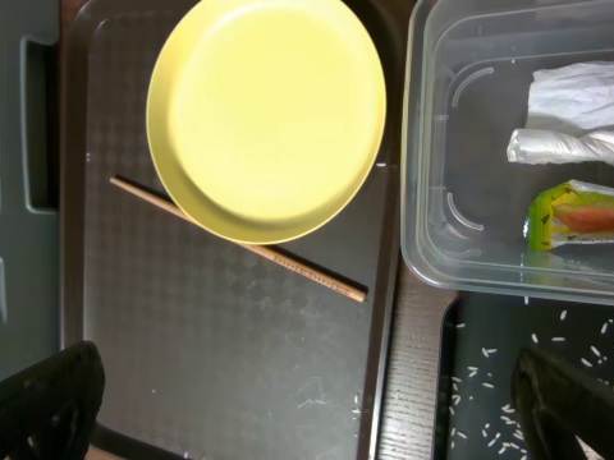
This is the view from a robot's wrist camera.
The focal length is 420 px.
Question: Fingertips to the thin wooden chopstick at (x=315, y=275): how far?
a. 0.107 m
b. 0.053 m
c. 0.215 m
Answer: c

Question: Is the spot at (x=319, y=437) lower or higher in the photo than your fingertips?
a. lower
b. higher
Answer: a

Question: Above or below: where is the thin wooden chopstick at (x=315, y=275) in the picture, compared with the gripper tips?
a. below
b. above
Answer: b

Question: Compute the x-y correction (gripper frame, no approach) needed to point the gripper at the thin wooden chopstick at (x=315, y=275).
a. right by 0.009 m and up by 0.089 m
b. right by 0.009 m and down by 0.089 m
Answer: b

